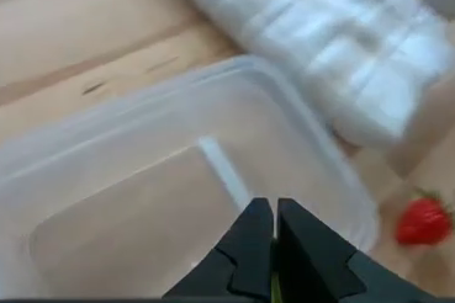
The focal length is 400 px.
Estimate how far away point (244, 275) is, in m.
0.064
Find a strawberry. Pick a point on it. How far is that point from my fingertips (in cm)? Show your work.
Where the fingertips would meet: pixel (280, 219), depth ≈ 11.0 cm
Strawberry: pixel (426, 227), depth ≈ 26.1 cm
Ahead = object depth - fingertip depth = 26.1 - 11.0 = 15.1 cm
Right of the fingertips ≈ 11.0 cm
Down from the fingertips ≈ 3.2 cm
Distance = √(ahead² + right² + down²) = √(15.1² + 11.0² + 3.2²) = 19.0 cm
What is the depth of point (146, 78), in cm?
25.5
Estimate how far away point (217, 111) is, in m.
0.264
